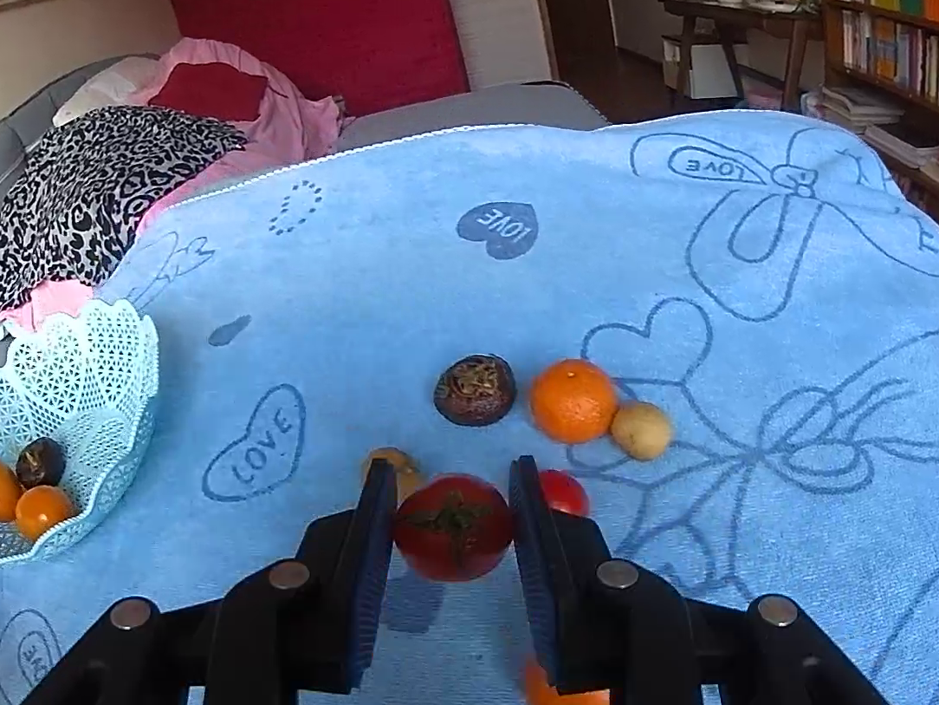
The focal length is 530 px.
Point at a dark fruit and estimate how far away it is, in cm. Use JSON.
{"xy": [475, 390], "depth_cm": 25.5}
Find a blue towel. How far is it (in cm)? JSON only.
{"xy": [804, 373], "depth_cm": 23.2}
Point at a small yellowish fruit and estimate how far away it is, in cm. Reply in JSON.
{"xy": [640, 430], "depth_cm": 21.6}
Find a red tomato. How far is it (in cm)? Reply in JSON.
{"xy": [452, 526], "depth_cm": 10.6}
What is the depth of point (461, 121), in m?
2.153
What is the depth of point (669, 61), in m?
2.864
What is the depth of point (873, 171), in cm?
34.7
